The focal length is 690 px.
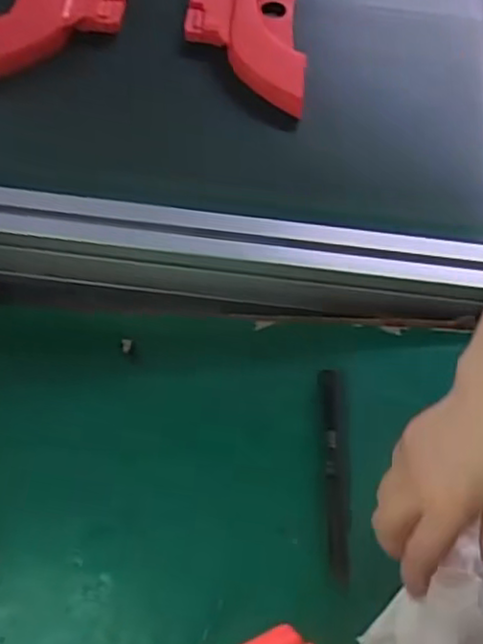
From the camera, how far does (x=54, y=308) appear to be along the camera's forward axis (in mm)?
584

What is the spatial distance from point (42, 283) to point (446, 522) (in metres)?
0.376

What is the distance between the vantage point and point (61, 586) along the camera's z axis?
47.8cm

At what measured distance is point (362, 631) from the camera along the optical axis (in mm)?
442

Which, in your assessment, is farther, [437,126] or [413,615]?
[437,126]

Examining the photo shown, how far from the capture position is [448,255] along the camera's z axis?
1.756 ft

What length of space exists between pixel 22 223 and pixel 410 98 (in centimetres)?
37.9

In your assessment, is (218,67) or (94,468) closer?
(94,468)

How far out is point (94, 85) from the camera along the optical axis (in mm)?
609

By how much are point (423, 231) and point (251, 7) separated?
274mm

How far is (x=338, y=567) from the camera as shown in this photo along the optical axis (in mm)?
461

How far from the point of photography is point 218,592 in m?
0.467

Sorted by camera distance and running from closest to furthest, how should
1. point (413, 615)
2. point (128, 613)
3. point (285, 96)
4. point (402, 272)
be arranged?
point (413, 615)
point (128, 613)
point (402, 272)
point (285, 96)

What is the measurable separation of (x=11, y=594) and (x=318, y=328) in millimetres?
283

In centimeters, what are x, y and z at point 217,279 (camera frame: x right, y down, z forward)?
(-1.9, -3.4, 55.8)

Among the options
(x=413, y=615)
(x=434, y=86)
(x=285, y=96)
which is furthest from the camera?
(x=434, y=86)

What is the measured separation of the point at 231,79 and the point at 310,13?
128 mm

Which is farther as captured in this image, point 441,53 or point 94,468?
point 441,53

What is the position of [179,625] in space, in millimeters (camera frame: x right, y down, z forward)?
(-39, 196, 460)

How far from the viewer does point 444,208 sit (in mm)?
563

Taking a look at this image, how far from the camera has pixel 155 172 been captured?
0.565 m

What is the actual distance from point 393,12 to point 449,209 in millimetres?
250

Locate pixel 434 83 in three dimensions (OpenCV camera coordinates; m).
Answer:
(0.190, -0.235, 0.663)
